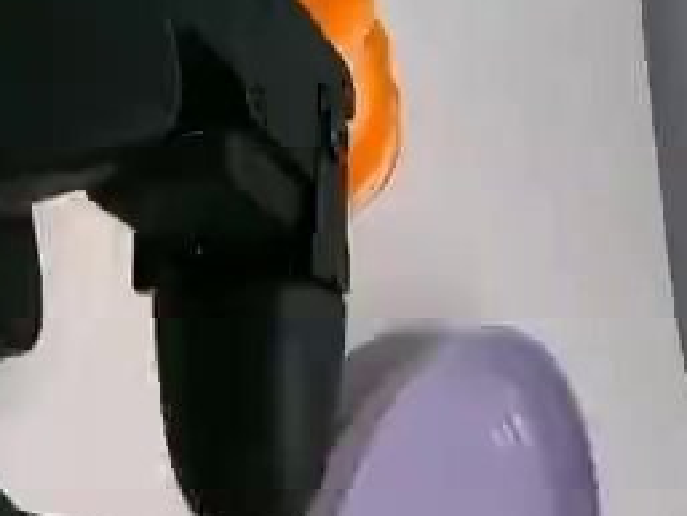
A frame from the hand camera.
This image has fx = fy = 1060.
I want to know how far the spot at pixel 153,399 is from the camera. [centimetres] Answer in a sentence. The estimated depth of the spot at pixel 153,399 from the camera is 24.3 cm.
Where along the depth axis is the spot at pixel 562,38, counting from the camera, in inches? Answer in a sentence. The z-distance from the camera to the spot at pixel 562,38 is 17.5 in.
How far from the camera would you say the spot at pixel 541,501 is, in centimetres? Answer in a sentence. The range from the camera to the spot at pixel 541,501 is 38.7 cm.
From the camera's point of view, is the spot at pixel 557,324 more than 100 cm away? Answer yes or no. no
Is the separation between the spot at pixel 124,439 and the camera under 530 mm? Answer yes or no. yes
